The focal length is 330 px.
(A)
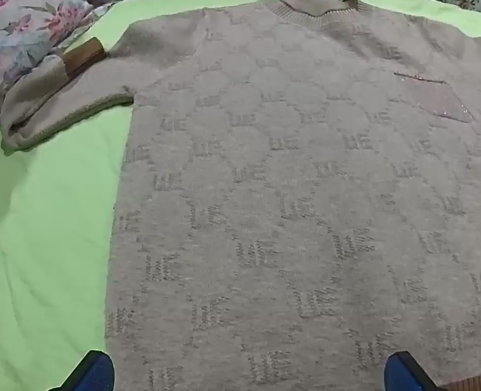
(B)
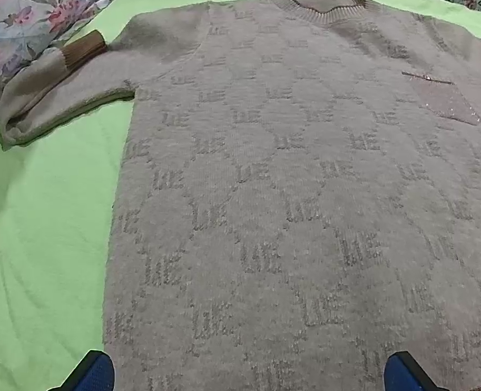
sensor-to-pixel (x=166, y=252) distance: 21.8 cm
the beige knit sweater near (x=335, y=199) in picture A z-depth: 23.2 cm
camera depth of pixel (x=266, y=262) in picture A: 21.0 cm
